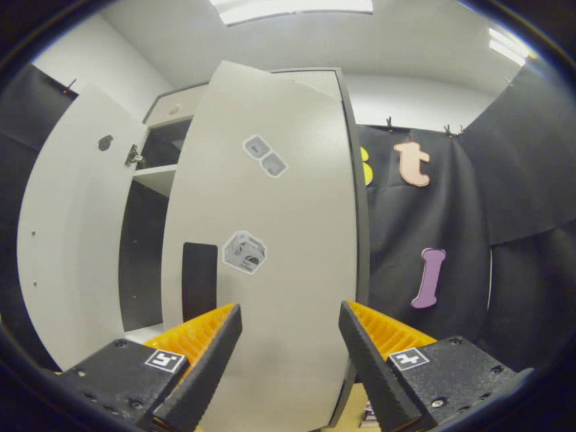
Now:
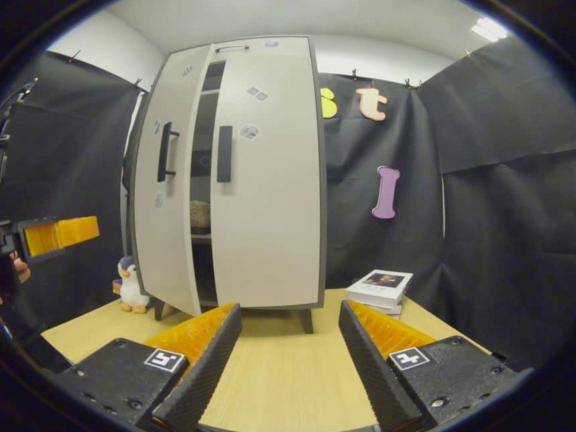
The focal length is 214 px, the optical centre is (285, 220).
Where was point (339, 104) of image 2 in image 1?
[375, 168]
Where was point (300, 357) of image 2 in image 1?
out of view
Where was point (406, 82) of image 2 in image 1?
[446, 130]
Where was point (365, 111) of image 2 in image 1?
[405, 174]
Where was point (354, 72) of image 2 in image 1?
[389, 121]
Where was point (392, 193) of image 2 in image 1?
[436, 278]
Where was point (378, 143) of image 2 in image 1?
[422, 217]
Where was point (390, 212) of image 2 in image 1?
[431, 300]
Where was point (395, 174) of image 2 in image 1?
[441, 255]
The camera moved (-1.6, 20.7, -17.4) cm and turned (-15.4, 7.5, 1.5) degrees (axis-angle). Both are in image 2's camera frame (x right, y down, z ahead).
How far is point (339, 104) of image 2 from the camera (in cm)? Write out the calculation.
In image 1: (375, 168)
Lens distortion: too large to triangulate
Depth by eye ≈ 97.3 cm
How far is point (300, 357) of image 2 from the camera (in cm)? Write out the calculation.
In image 1: out of view, so can't triangulate
Depth by eye ≈ 40.1 cm
